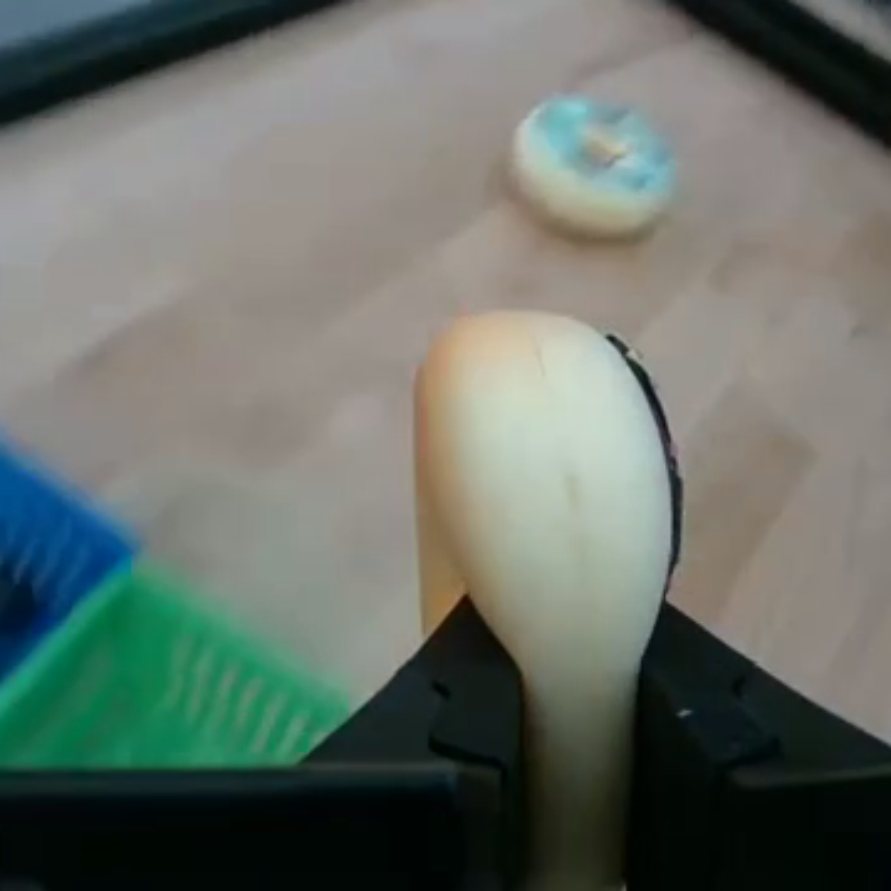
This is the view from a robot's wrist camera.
Q1. Would the donut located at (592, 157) be right of centre in a horizontally flipped copy of this image?
A1. no

Q2. Which half of the picture (right or left) would you mask so that the part of the green basket located at (152, 689) disappears?
A2. left

